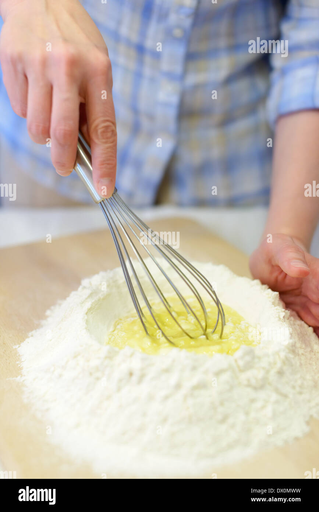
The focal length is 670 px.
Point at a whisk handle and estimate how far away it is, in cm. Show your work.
Position in the image: (86, 167)
Endpoints: (78, 132), (95, 202)
Size in the image = sqrt((95 - 78)**2 + (202 - 132)**2) = 72 px
Actual size ~ 4.7 cm
Distance = focal length * actual size / size in the image = 670 * 4.7 / 72 = 43.7 cm
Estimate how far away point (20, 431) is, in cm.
42.3
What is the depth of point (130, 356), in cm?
42.6
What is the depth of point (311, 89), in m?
0.574
